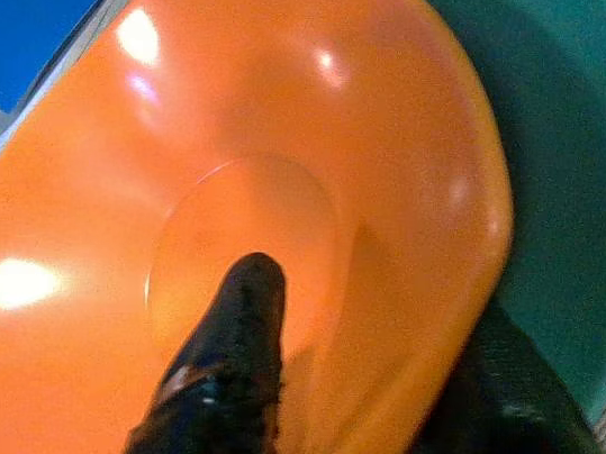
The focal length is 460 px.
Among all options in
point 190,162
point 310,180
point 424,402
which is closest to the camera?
point 424,402

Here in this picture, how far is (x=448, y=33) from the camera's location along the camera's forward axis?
0.085 meters

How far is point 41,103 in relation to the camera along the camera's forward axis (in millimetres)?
183

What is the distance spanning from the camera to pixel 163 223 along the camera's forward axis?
184 millimetres

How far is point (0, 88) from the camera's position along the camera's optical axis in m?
0.370

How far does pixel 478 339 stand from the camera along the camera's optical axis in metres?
0.065

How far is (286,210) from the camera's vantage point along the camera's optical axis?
5.83 inches

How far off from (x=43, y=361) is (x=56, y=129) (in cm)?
9.1

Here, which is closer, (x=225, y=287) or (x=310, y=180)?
(x=225, y=287)

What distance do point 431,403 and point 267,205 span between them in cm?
9.9

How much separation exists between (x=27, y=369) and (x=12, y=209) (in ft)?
0.214

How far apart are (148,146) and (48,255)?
2.43 inches

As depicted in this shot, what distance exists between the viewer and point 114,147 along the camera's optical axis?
0.186 m

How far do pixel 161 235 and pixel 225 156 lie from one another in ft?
0.137

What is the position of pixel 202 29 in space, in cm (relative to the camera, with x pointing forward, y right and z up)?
(15.8, -3.5, 6.9)

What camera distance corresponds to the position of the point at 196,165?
17.7 cm

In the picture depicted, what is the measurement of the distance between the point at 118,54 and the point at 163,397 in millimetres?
149

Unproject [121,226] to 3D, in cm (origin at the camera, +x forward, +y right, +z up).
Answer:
(18.8, -7.5, 0.0)

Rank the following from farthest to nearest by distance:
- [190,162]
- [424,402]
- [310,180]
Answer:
[190,162] > [310,180] > [424,402]

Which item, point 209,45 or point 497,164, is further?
point 209,45

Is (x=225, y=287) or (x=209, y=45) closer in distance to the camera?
(x=225, y=287)

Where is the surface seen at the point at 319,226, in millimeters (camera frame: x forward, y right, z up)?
(138, 5, 0)

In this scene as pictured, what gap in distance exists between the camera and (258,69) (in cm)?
15.2
